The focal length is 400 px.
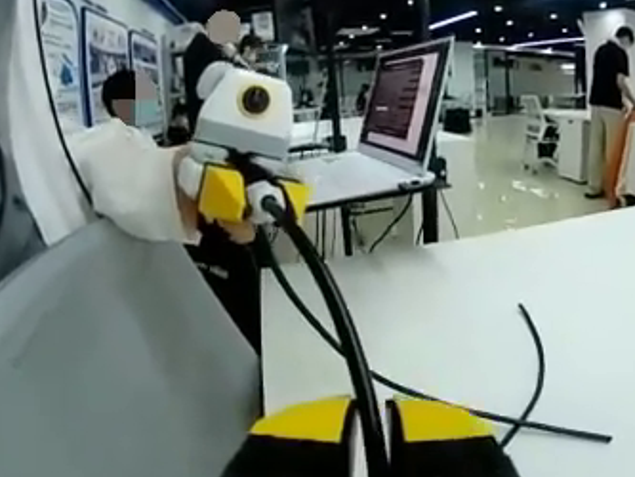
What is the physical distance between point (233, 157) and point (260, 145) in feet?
0.074

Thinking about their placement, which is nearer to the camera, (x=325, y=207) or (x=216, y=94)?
(x=216, y=94)

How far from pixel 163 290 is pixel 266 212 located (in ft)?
0.747

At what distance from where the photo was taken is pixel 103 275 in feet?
1.039

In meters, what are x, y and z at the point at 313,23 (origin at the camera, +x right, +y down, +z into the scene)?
(-0.043, -0.938, 1.596)

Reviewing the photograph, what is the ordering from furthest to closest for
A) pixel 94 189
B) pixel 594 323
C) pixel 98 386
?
pixel 594 323
pixel 94 189
pixel 98 386

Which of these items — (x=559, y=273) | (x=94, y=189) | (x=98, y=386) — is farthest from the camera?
(x=559, y=273)

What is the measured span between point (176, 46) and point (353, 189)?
4366 millimetres

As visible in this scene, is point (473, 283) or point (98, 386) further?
point (473, 283)

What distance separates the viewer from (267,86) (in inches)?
11.65

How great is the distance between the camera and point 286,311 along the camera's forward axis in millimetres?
601

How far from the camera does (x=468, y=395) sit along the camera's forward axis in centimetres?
38.1

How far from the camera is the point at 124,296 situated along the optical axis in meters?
0.333

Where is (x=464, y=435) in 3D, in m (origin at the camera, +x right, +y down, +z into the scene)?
(0.032, 0.047, 0.081)

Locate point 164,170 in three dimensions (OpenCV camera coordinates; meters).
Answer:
(-0.142, -0.060, 0.349)

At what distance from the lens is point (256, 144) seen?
301 millimetres

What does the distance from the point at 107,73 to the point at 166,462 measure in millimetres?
2971

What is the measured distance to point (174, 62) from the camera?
162.44 inches

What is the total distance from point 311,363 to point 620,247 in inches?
24.88

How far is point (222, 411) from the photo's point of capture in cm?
37.8

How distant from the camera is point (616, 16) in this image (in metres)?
3.714

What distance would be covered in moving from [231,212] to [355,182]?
487 millimetres

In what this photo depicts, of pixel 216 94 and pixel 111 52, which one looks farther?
pixel 111 52
